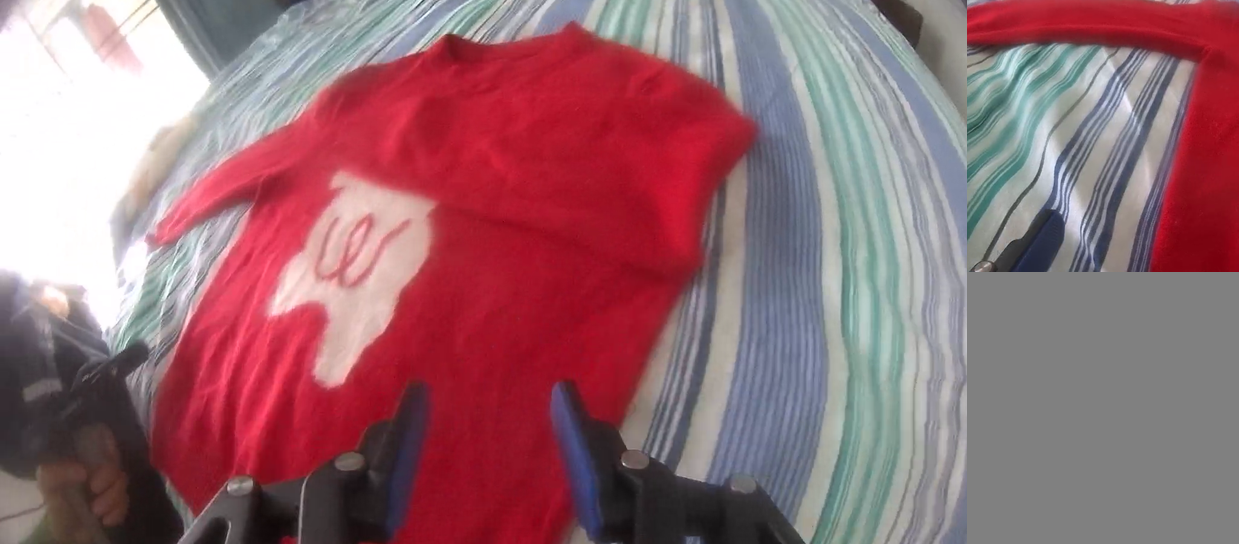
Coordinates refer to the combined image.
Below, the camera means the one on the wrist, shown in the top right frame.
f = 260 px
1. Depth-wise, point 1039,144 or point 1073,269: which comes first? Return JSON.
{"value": "point 1073,269"}
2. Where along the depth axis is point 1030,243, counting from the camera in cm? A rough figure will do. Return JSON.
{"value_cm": 9}
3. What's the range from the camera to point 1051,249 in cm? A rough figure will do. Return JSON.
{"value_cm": 10}
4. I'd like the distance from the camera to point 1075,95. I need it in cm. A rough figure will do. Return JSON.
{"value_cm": 20}
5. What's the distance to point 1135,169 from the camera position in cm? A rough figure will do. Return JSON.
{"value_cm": 16}
